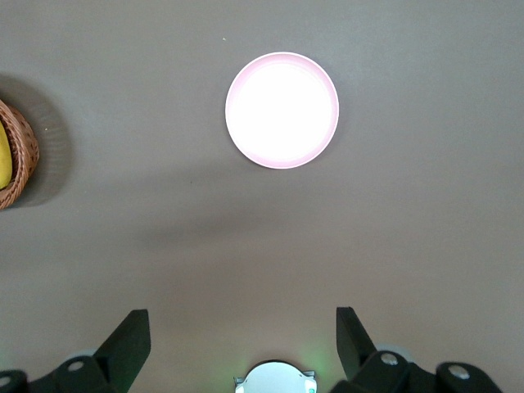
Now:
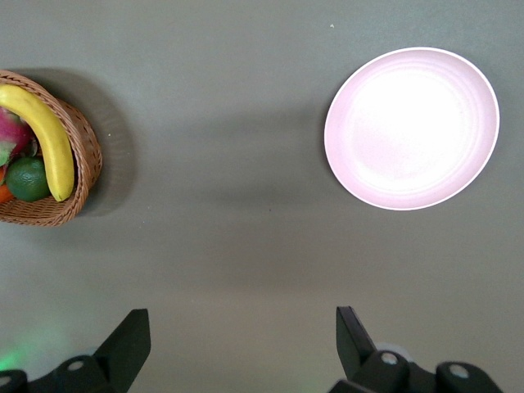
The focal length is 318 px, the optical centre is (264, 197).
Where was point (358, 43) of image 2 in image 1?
[243, 51]
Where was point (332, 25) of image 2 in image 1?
[224, 38]
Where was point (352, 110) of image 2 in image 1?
[244, 97]
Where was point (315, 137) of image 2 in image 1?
[220, 120]
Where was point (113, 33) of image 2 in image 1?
[49, 43]
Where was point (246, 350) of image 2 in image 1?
[181, 314]
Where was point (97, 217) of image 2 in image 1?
[35, 206]
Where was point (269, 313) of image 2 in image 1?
[199, 273]
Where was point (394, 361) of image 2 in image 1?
on the gripper
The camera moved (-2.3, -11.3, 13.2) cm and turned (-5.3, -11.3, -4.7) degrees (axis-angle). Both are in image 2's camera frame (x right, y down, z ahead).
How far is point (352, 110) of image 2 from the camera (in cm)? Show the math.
In image 1: (244, 97)
Lens distortion: small
Without the rotation = (244, 97) rotated by (5.3, 11.3, 4.7) degrees = (317, 64)
Parallax in y = 64 - 110 = -46 px
Pixels from centre = 64 - 197 = -133 px
Depth = (focal length * move down - pixels from centre * move ahead) / parallax = (318 * (-11.3) - (-133) * 13.2) / (-46) = (-3593.4 - (-1755.6)) / (-46) = -1837.8 / (-46) = 40.0 cm
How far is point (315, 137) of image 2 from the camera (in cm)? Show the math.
In image 1: (220, 120)
Lens distortion: small
Without the rotation = (220, 120) rotated by (5.3, 11.3, 4.7) degrees = (290, 88)
Parallax in y = 88 - 137 = -49 px
Pixels from centre = 88 - 197 = -109 px
Depth = (focal length * move down - pixels from centre * move ahead) / parallax = (318 * (-11.3) - (-109) * 13.2) / (-49) = (-3593.4 - (-1438.8)) / (-49) = -2154.6 / (-49) = 44.0 cm
